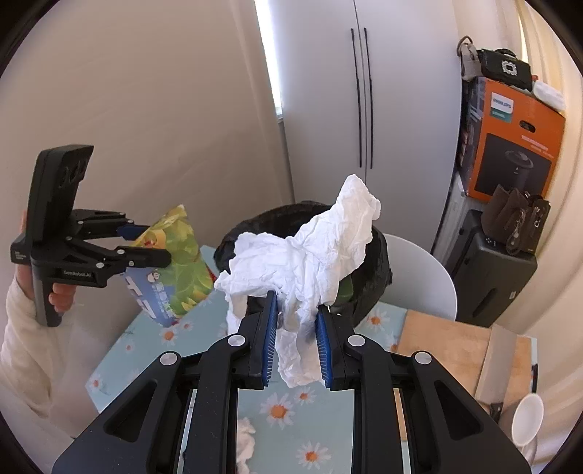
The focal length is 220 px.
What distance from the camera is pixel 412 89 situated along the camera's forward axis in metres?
0.757

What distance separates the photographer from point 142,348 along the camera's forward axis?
1.335ft

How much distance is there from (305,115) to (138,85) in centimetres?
93.8

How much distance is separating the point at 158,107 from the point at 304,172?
3.414ft

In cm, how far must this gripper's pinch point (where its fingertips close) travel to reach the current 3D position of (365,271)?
29.9

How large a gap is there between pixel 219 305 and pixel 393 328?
381 millimetres

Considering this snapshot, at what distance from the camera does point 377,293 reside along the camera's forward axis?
266 mm

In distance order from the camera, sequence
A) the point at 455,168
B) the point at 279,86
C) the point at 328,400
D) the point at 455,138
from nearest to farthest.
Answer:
the point at 328,400
the point at 455,138
the point at 455,168
the point at 279,86

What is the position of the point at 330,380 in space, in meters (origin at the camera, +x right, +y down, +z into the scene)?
(0.013, 0.047, 0.065)

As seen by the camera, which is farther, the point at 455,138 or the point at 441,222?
the point at 441,222

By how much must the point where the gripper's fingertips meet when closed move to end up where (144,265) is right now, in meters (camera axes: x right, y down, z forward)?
(-0.131, -0.016, 0.039)

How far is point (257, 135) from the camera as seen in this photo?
2.723 feet

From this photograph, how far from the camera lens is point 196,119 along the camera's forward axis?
0.566m

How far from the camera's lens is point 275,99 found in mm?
1115

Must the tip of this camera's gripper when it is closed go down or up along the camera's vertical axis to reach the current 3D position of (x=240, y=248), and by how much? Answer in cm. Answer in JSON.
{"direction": "up", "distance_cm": 3.3}

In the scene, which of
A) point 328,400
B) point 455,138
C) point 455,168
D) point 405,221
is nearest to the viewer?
point 328,400

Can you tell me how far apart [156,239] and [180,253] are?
30mm

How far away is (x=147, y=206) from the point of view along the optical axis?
500 mm

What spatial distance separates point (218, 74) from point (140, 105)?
0.315 metres

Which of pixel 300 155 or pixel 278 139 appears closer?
pixel 278 139

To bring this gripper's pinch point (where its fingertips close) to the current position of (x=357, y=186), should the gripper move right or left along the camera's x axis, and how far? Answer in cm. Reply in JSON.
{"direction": "right", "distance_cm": 3.5}

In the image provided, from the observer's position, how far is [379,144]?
1.040 meters

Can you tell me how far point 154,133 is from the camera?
18.25 inches

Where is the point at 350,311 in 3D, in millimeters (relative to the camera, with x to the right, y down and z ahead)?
(72, 83, 255)

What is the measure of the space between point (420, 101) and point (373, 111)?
254mm

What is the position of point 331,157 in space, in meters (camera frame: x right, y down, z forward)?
(0.238, -0.496, 1.225)
